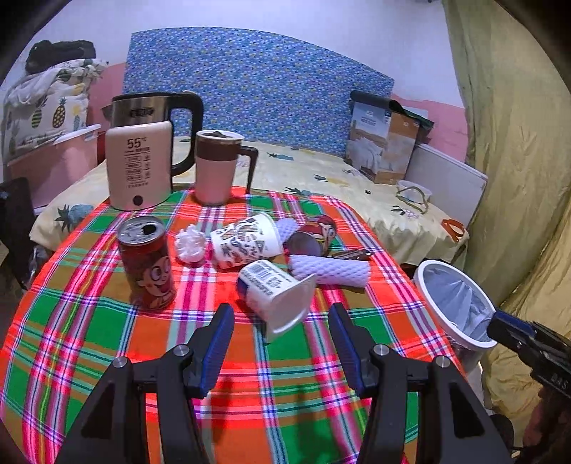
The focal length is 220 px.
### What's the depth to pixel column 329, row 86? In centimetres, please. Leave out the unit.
120.9

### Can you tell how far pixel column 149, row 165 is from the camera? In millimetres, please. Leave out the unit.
315

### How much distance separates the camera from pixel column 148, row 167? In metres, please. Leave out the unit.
0.316

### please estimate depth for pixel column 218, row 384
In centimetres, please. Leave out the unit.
15.4

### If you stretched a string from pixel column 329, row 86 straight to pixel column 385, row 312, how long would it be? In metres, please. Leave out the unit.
1.566

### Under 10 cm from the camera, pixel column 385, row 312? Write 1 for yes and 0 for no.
0

